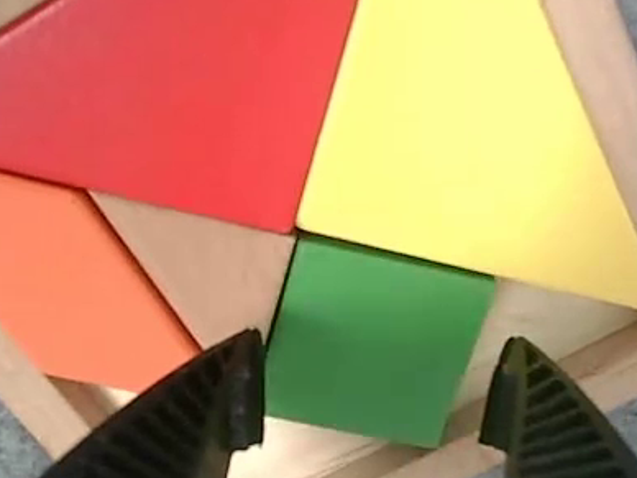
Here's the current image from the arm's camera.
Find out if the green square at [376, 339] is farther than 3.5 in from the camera yes
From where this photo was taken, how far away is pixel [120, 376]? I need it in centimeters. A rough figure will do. 14
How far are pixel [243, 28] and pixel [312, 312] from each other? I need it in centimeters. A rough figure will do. 5
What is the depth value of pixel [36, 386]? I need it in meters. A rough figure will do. 0.14
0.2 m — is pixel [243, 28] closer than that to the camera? yes
